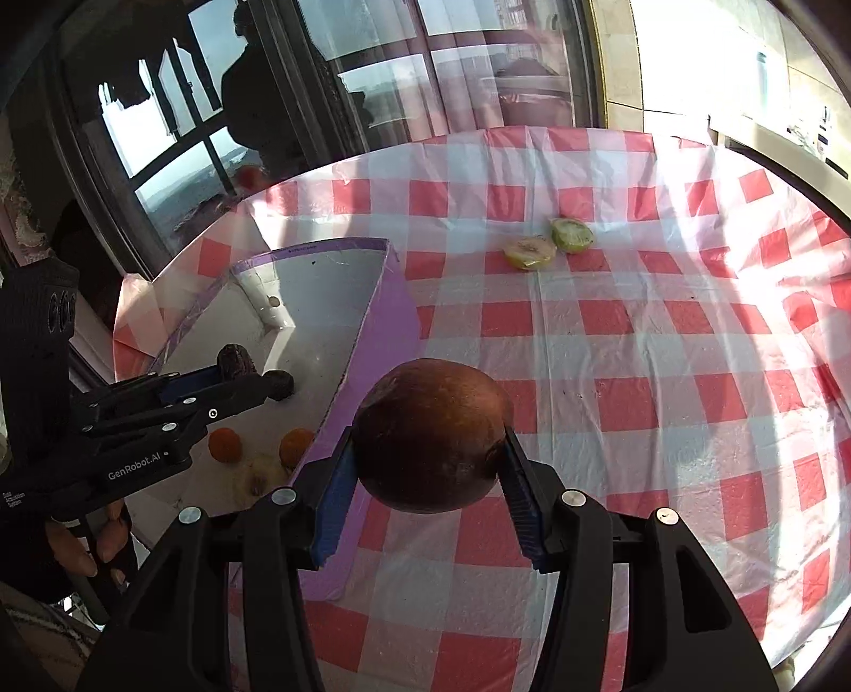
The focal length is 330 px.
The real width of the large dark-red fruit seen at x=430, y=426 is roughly 4.9 cm.
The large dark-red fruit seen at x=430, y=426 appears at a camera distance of 9.6 cm.
